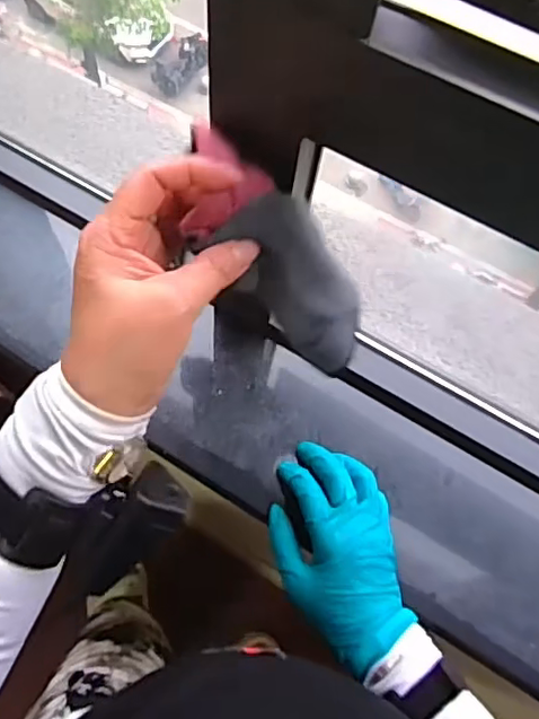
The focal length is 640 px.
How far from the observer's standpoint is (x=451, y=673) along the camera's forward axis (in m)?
0.495

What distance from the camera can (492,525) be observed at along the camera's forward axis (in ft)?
1.932

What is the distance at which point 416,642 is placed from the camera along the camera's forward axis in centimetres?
51.7

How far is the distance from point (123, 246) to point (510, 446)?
43.0 cm

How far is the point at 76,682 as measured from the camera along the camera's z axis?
0.683 metres

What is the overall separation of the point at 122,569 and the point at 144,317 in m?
1.216

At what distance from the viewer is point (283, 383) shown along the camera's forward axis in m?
0.600

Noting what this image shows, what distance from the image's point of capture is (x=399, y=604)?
0.539 metres

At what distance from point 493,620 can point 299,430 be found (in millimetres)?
208

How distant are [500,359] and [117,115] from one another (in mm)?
498

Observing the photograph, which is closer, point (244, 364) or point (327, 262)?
point (327, 262)

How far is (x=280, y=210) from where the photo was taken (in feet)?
1.086

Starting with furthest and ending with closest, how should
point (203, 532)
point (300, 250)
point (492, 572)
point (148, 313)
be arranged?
point (203, 532) → point (492, 572) → point (300, 250) → point (148, 313)

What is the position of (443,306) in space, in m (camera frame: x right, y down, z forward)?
(0.179, -0.062, 0.675)

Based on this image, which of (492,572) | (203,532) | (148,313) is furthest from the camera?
(203,532)

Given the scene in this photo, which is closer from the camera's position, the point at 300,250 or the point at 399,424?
the point at 300,250

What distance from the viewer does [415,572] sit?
572 mm

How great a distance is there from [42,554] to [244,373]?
0.300 metres

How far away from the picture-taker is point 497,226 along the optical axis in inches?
12.78

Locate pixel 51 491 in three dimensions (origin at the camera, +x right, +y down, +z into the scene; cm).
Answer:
(-10.1, 5.6, 31.2)

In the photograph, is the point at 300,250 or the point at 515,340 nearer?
the point at 300,250

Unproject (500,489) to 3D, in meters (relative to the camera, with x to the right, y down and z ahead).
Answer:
(0.197, 0.102, 0.594)

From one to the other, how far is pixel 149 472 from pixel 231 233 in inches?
5.37
